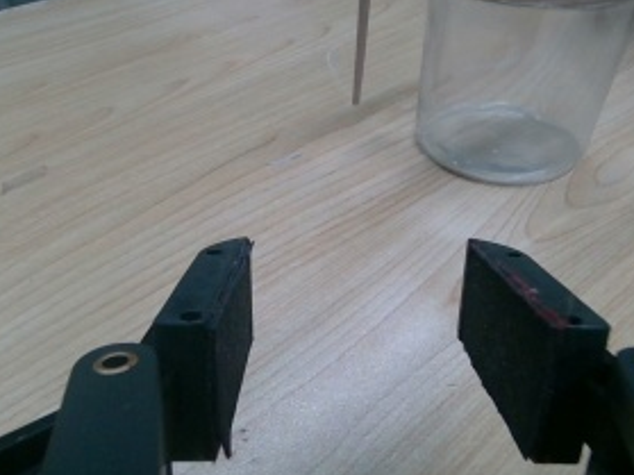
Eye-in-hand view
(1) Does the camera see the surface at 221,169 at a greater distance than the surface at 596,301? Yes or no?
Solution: yes
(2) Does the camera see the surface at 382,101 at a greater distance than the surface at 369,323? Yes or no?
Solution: yes
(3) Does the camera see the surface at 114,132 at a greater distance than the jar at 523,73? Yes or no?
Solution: yes
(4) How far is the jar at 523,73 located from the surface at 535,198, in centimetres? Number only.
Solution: 5.4
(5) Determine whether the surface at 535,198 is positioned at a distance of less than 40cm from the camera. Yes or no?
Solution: yes
